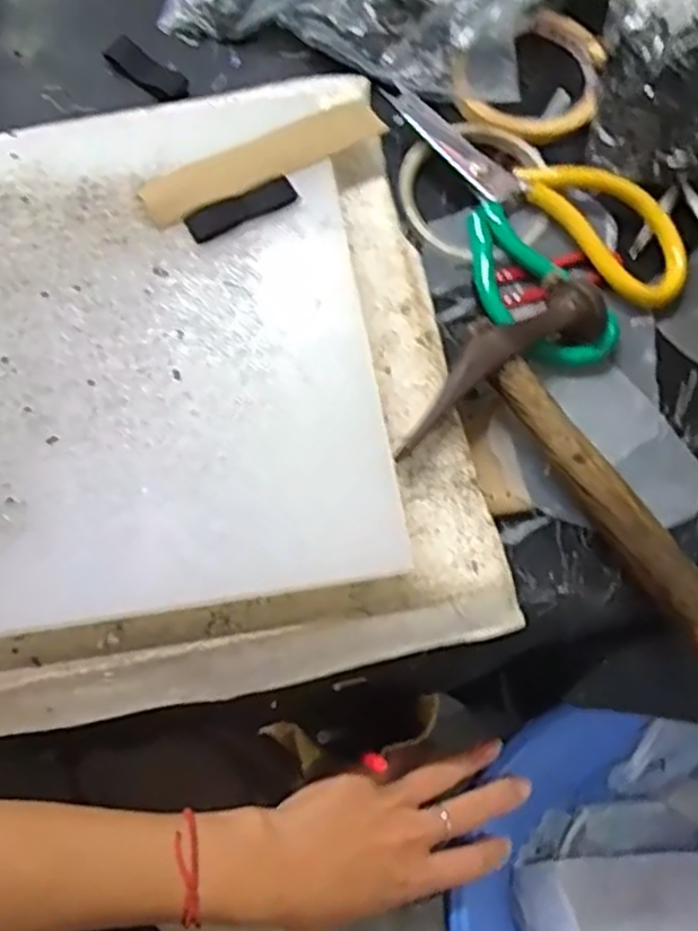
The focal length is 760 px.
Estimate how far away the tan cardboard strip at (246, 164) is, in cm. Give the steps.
Endpoints: (145, 210), (372, 110)
True span: about 12.7 cm
Span in the image = sqrt((372 - 145)^2 + (210 - 110)^2) = 248 px
Depth = focal length * true span / span in the image = 760 * 12.7 / 248 = 38.9 cm
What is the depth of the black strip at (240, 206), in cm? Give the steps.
Endpoints: (188, 231), (293, 186)
True span: about 5.7 cm
Span in the image = sqrt((293 - 188)^2 + (231 - 186)^2) = 114 px
Depth = focal length * true span / span in the image = 760 * 5.7 / 114 = 38.0 cm
